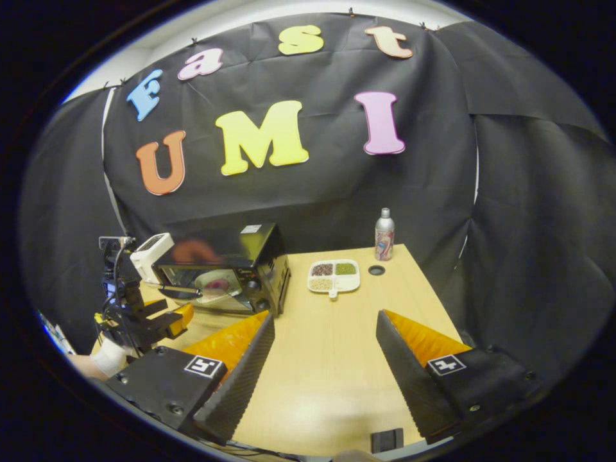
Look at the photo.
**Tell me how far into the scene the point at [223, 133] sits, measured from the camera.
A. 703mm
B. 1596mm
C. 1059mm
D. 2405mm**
A. 703mm

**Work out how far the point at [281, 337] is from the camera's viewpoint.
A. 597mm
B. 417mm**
B. 417mm

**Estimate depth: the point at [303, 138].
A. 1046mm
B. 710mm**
B. 710mm

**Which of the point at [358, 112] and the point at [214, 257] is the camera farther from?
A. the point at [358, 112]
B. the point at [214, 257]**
A. the point at [358, 112]

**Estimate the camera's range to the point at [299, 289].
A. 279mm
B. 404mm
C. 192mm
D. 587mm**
D. 587mm

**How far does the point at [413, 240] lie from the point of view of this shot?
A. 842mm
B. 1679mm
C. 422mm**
A. 842mm

